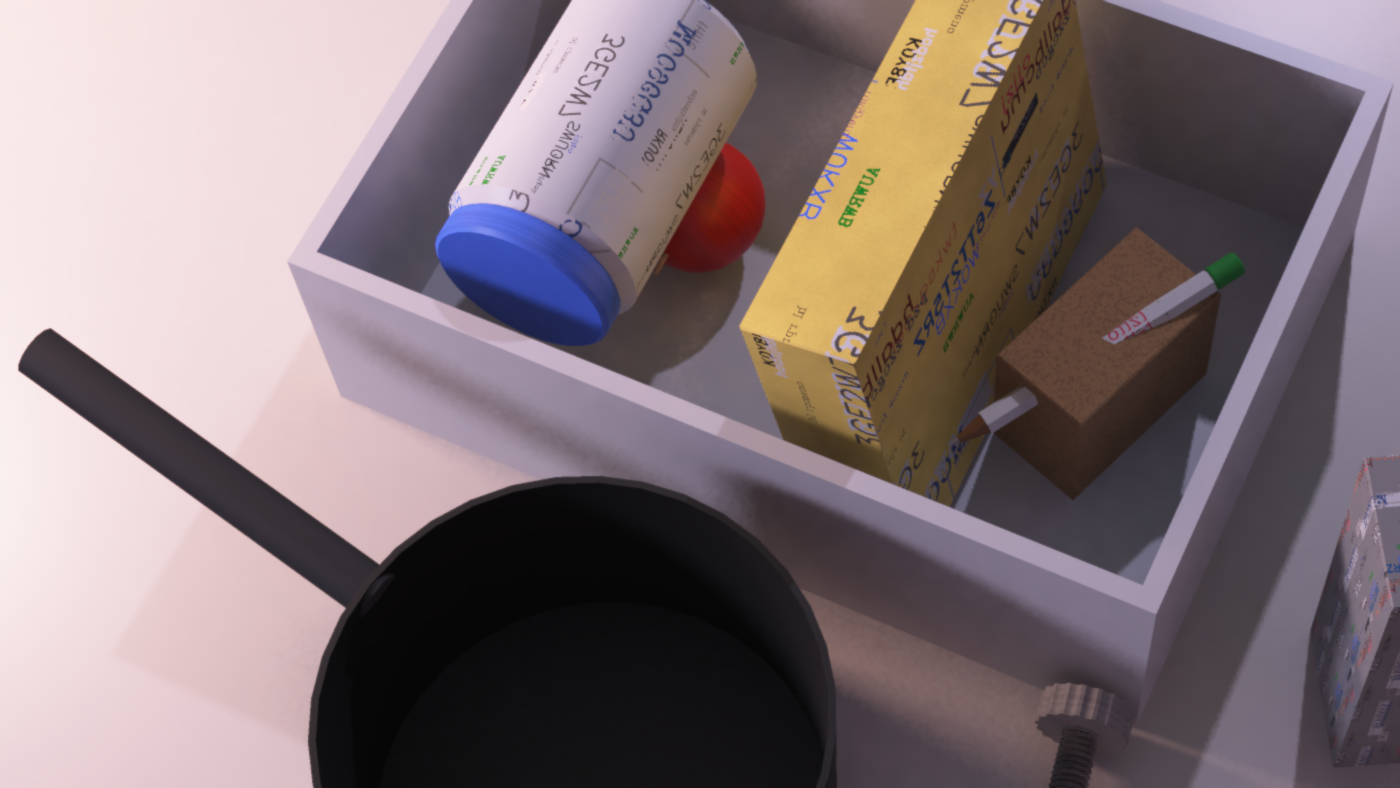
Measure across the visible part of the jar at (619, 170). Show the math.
Actual size ≈ 8.5 cm
Edges: (507, 106), (686, 208)
Size in the image = √((686 - 507)² + (208 - 106)²) = 206 px
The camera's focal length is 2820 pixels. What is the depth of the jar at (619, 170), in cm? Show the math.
Distance from the camera = focal length × actual size / size in the image = 2820 × 8.5 / 206 = 116.4 cm
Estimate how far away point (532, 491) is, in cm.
110.7
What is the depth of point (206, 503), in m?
1.11
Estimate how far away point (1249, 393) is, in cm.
109.6
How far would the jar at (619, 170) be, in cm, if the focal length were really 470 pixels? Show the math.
Distance from the camera = focal length × actual size / size in the image = 470 × 8.5 / 206 = 19.4 cm
